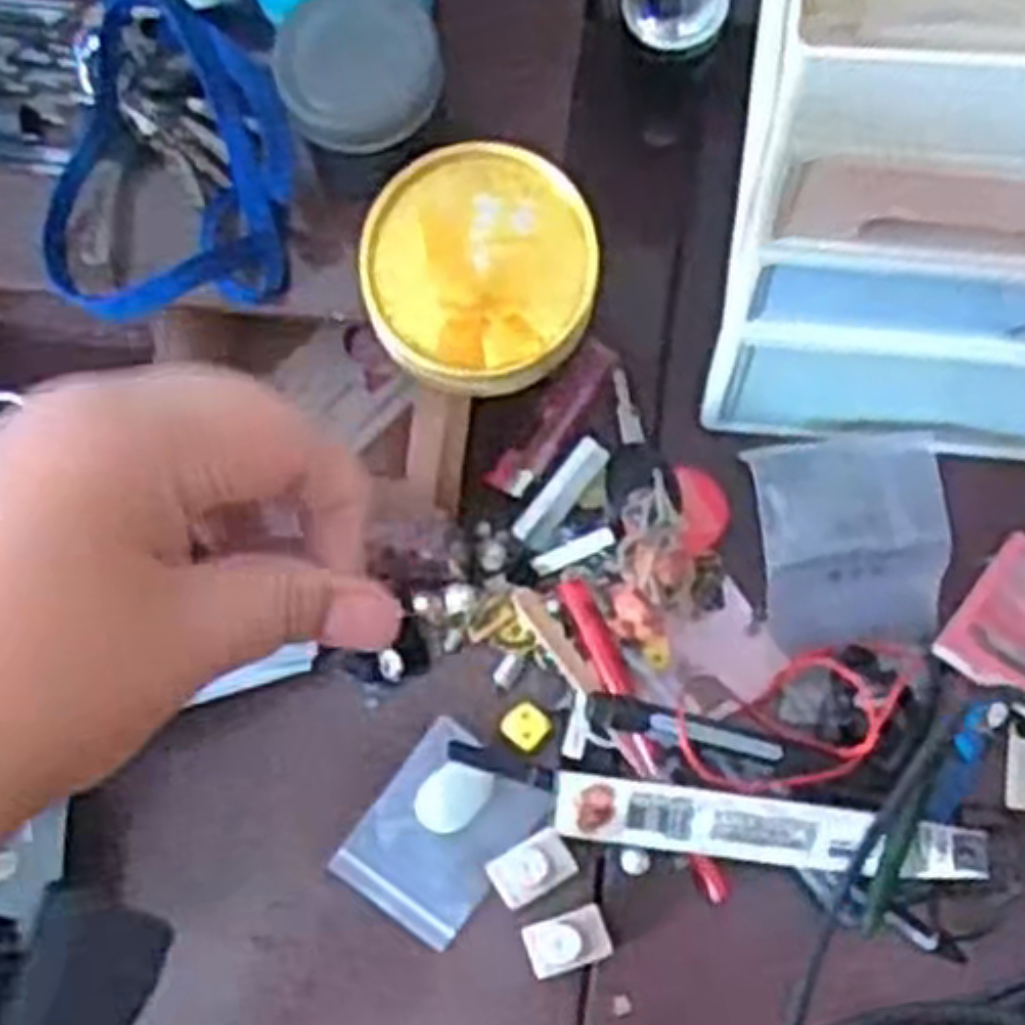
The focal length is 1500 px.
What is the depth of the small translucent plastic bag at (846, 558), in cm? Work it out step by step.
Opposite edges: (839, 434), (839, 648)
Physical size ≈ 8.6 cm
Apparent size = 648 - 434 = 214 px
Distance = focal length × physical size / apparent size = 1500 × 8.6 / 214 = 60.3 cm
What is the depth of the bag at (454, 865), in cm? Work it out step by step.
Opposite edges: (476, 737), (356, 894)
Physical size ≈ 8.3 cm
Apparent size = √((476 - 356)² + (894 - 737)²) = 198 px
Distance = focal length × physical size / apparent size = 1500 × 8.3 / 198 = 62.9 cm
